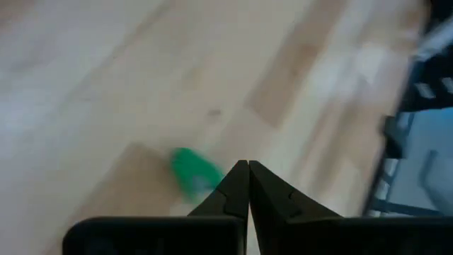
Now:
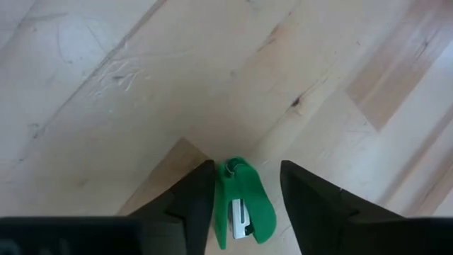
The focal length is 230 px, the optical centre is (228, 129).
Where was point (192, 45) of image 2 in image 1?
[143, 80]
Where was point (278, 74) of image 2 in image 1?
[201, 95]
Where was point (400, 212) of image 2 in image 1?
[306, 187]
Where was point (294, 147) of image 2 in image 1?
[219, 142]
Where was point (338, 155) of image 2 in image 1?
[251, 147]
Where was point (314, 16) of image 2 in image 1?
[219, 61]
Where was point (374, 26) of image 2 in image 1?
[258, 65]
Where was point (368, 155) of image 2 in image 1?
[272, 146]
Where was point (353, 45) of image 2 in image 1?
[247, 76]
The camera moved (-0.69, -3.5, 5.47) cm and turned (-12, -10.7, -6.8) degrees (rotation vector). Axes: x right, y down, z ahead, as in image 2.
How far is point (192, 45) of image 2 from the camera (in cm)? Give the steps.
Same point in image 1: (143, 80)
Lens distortion: small
With the camera's turn undone = (143, 80) rotated by (12, 10.7, 6.8) degrees = (194, 23)
Parallax in y = 23 − 45 = -22 px
Pixels from centre = 23 − 129 = -106 px
Depth = (focal length × move down − pixels from centre × move ahead) / parallax = (230 × (-3.5) − (-106) × 5.47) / (-22) = (-805 − (-579.82)) / (-22) = -225.18 / (-22) = 10.2 cm
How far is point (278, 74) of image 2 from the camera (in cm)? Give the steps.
Same point in image 1: (201, 95)
Lens distortion: small
With the camera's turn undone = (201, 95) rotated by (12, 10.7, 6.8) degrees = (251, 43)
Parallax in y = 43 − 74 = -31 px
Pixels from centre = 43 − 129 = -86 px
Depth = (focal length × move down − pixels from centre × move ahead) / parallax = (230 × (-3.5) − (-86) × 5.47) / (-31) = (-805 − (-470.42)) / (-31) = -334.58 / (-31) = 10.8 cm
